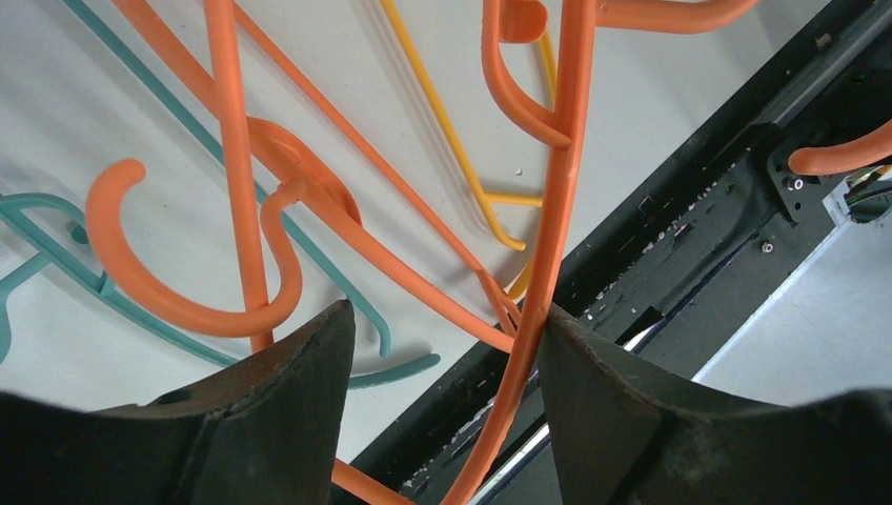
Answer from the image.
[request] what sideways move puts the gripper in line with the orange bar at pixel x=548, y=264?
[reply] 2.9 centimeters right, approximately.
